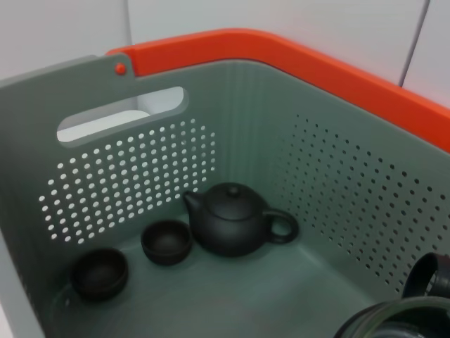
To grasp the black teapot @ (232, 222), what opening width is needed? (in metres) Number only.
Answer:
0.086
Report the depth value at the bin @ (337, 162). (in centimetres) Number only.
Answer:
35.6
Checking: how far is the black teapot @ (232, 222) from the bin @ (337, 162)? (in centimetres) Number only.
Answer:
11.3
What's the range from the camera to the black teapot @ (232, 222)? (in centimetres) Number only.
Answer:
40.0
